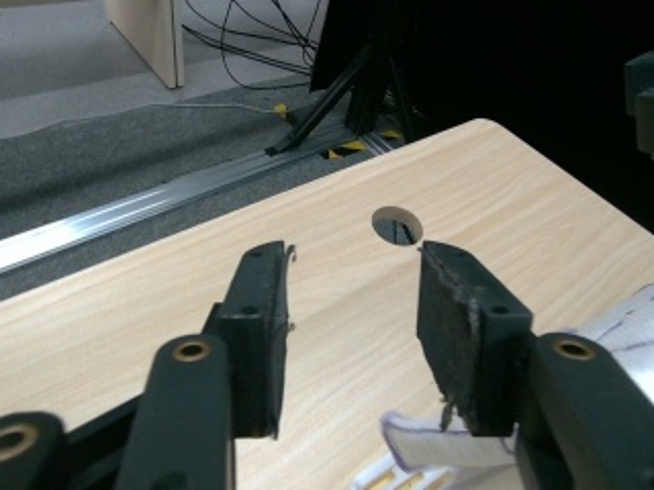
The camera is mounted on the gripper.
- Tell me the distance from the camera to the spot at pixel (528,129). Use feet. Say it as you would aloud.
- Four feet.
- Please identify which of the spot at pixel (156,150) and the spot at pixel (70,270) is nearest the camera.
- The spot at pixel (70,270).
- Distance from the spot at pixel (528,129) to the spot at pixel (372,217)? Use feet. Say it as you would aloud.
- Three feet.
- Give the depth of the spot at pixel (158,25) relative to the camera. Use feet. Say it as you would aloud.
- Five feet.
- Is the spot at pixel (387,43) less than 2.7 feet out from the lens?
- No.
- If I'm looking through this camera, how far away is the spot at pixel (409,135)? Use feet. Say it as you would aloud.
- Five feet.
